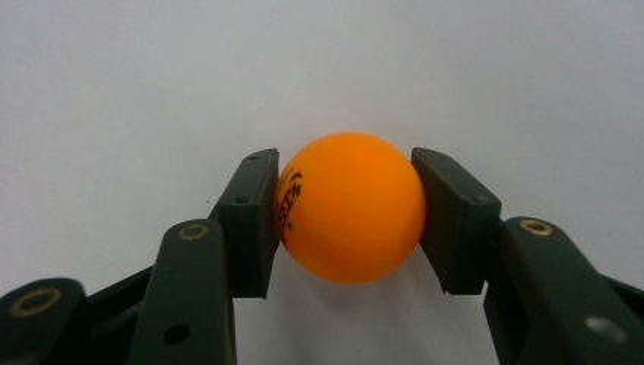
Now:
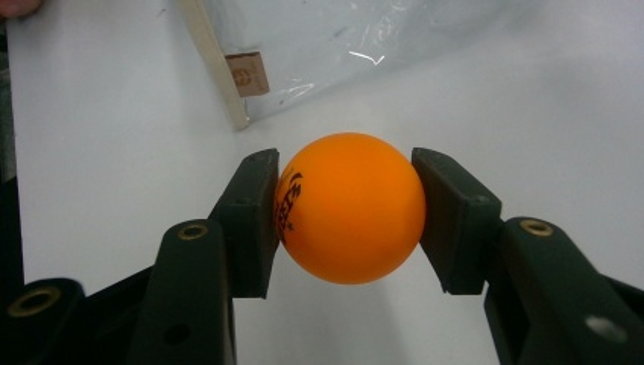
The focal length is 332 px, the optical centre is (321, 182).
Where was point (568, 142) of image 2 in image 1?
out of view
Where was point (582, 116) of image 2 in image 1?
out of view
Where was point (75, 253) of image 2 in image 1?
out of view
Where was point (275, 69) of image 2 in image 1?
out of view
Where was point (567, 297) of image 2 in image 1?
on the gripper
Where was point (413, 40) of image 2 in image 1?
out of view
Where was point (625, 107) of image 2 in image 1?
out of view
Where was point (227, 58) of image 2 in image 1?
out of view
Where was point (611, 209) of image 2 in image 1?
out of view
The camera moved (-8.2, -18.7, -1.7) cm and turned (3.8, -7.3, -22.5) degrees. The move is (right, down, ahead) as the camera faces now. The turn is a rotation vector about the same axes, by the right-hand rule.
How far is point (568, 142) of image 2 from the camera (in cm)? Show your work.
Same point in image 1: out of view, so can't triangulate
Depth by eye ≈ 18.6 cm
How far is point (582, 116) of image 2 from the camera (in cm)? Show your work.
Same point in image 1: out of view, so can't triangulate
Depth by eye ≈ 18.9 cm
